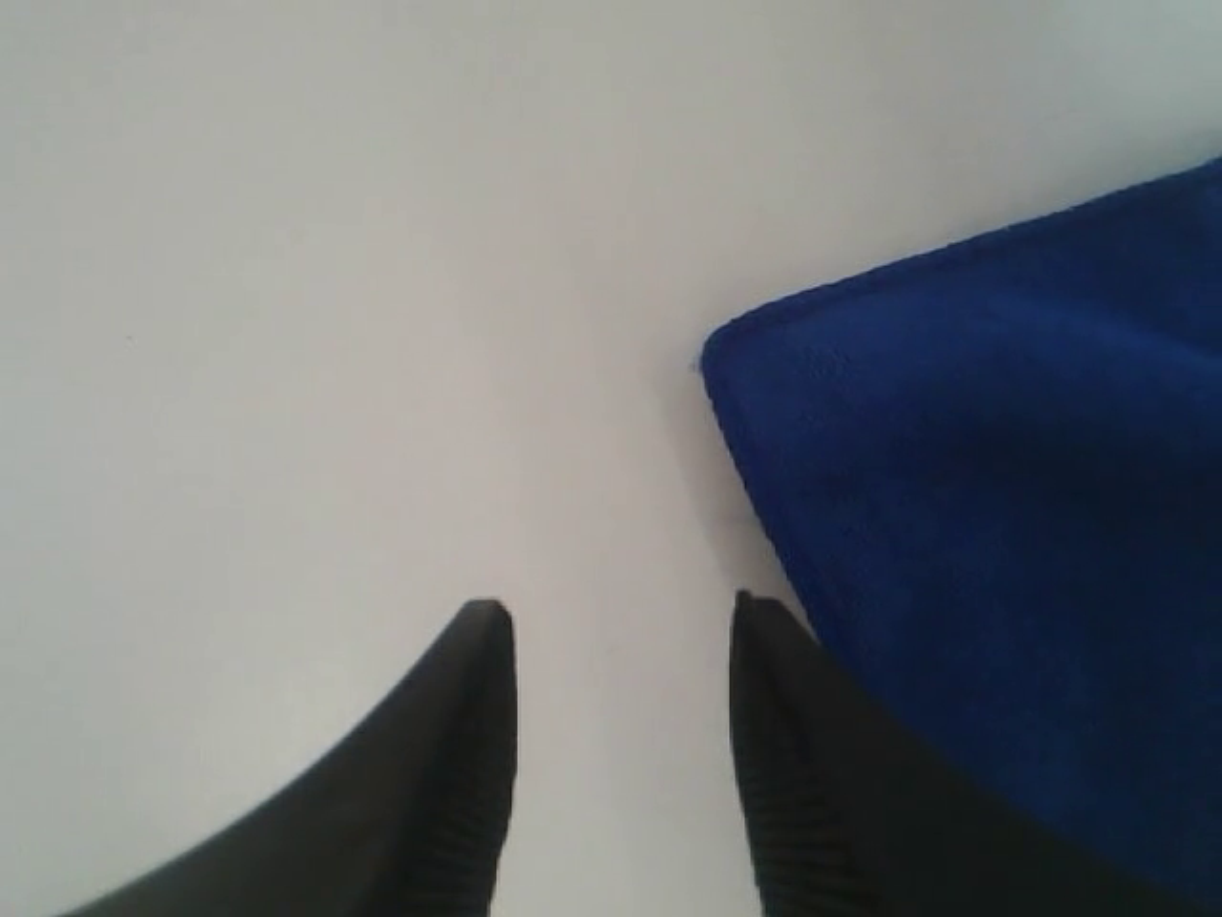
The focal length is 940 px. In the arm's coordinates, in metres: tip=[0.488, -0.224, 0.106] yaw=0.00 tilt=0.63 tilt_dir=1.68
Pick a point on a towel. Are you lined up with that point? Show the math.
Towel: pixel (1011, 478)
Going straight down, the gripper lands at: (647, 670)
Offset right in the image: about 0.076 m
Offset up in the image: about 0.039 m
Image right, in the arm's axes = (cos(yaw), sin(yaw)) = (cos(0.00), sin(0.00)) = (1.000, 0.000)
Image up, in the arm's axes = (-sin(yaw), cos(yaw)) = (0.000, 1.000)
Move = offset right * image right + offset up * image up = 0.076 * (1.000, 0.000) + 0.039 * (0.000, 1.000) = (0.076, 0.039) m
New position = tip + move = (0.488, -0.224) + (0.076, 0.039) = (0.564, -0.185) m
Length of the move = sqrt(0.076^2 + 0.039^2) = 0.085 m
Lined up (within 0.02 m)? 0.085 >= 0.02, so no
